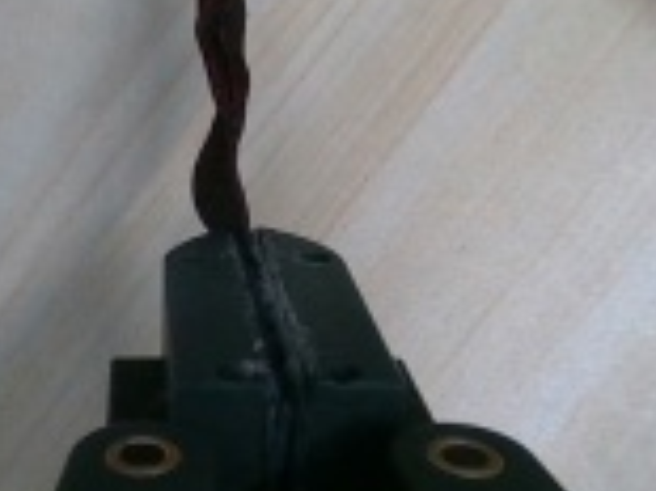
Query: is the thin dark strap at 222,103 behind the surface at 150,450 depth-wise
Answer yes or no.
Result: yes
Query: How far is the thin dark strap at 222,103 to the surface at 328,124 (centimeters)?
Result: Roughly 1.6 centimeters.
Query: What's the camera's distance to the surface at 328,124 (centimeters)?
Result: Roughly 13.9 centimeters from the viewpoint.
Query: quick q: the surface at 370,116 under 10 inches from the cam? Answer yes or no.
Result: yes
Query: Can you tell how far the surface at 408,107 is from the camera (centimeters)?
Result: Roughly 14.2 centimeters.
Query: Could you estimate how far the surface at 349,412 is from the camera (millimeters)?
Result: Estimated at 82 millimeters.
